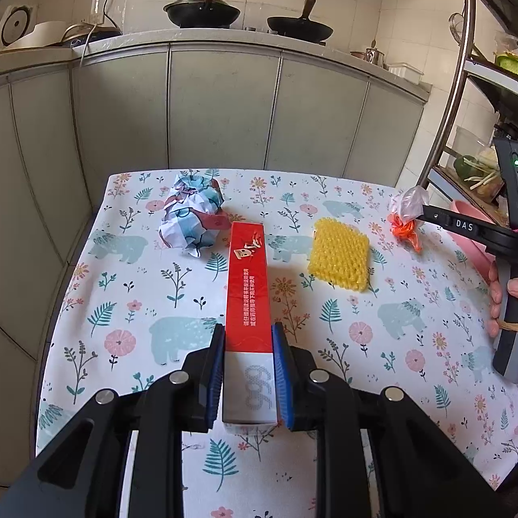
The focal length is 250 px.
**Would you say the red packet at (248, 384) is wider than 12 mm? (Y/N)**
Y

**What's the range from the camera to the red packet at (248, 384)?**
9.9 cm

